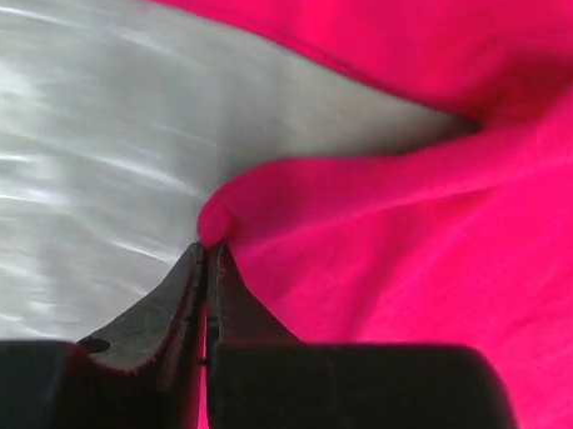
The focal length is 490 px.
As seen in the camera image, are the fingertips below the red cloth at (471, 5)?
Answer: Yes.
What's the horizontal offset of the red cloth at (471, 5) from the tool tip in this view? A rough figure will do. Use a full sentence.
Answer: Taken left-right from the claw, the red cloth is located 6 centimeters to the right.
